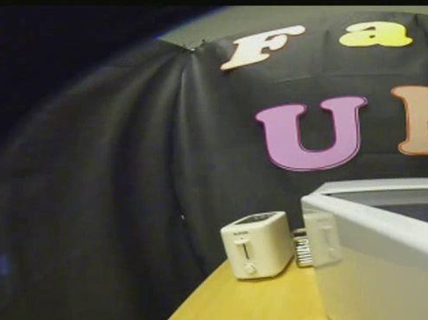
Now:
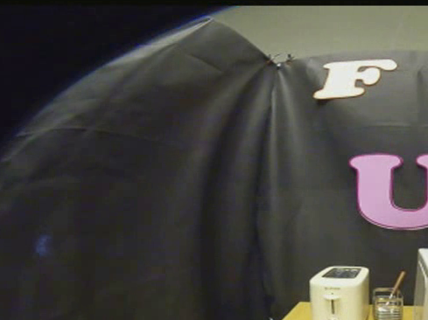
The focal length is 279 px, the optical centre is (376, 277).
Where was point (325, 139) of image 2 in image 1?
[232, 102]
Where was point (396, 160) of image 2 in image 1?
[301, 108]
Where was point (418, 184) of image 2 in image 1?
[325, 126]
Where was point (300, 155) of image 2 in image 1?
[208, 117]
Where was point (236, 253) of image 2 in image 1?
[160, 222]
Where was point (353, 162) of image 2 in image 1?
[258, 116]
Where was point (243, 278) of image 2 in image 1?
[171, 246]
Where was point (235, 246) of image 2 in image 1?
[157, 216]
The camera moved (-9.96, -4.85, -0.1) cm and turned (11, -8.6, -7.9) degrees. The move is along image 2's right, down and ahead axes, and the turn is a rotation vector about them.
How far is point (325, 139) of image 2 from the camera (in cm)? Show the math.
Same point in image 1: (232, 102)
Lens distortion: too large to triangulate
Estimated depth ≈ 74.4 cm
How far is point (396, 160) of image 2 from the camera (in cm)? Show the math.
Same point in image 1: (301, 108)
Lens distortion: too large to triangulate
Estimated depth ≈ 75.1 cm
